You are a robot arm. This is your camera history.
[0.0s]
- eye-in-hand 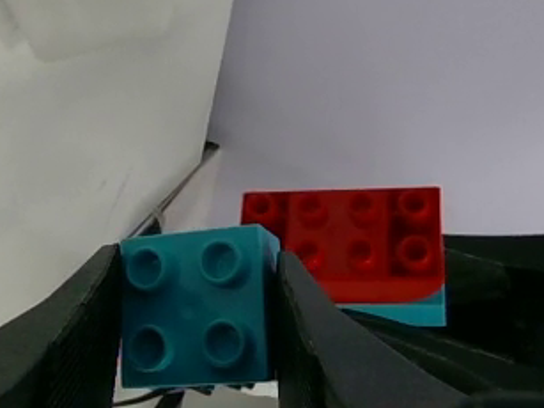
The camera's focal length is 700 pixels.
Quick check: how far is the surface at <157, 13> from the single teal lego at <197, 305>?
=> ~24.8 cm
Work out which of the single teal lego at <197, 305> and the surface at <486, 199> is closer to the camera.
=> The single teal lego at <197, 305>
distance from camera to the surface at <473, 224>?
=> ~83.5 cm
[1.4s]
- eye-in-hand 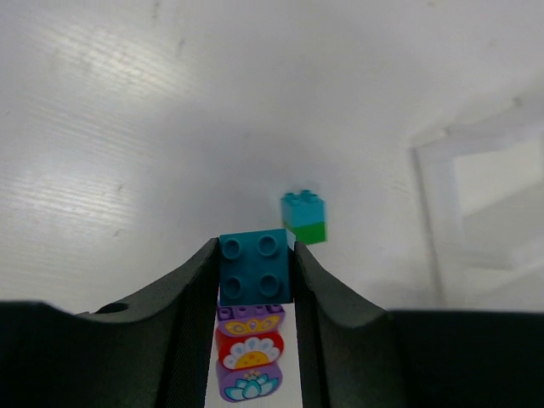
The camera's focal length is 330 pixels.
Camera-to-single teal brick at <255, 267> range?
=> ~13.7 cm
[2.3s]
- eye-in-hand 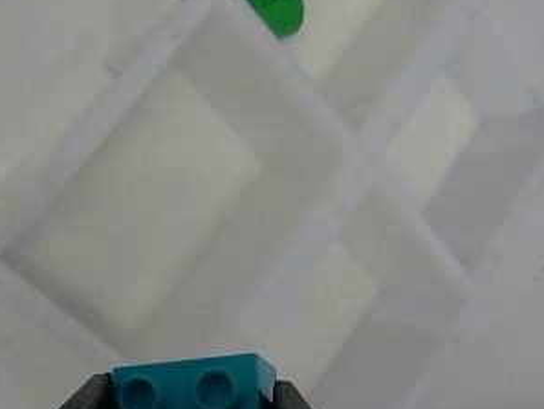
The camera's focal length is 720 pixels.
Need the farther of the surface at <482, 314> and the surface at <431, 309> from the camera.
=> The surface at <482, 314>
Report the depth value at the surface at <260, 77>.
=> ~36.5 cm
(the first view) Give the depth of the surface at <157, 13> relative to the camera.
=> ~35.1 cm
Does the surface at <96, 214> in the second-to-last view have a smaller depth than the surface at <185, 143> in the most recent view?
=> Yes
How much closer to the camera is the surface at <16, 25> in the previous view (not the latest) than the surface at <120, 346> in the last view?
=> 16.1 cm
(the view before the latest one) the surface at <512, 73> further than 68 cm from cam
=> No
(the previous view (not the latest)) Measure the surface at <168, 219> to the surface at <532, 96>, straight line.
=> ~39.4 cm
